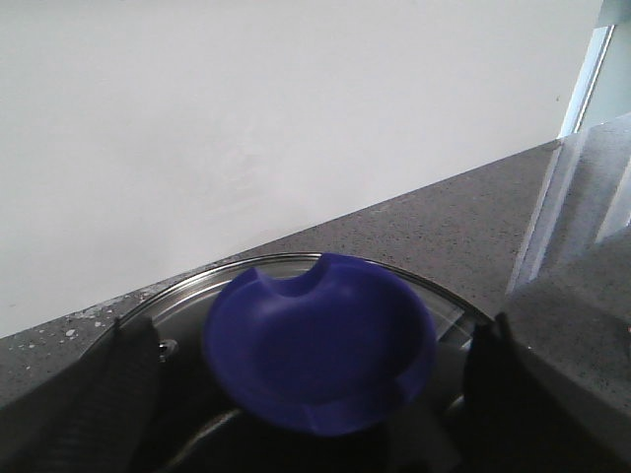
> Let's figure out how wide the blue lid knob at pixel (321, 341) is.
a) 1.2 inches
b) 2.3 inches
b)
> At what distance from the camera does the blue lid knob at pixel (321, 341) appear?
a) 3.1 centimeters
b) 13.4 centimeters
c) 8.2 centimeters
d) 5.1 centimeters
b)
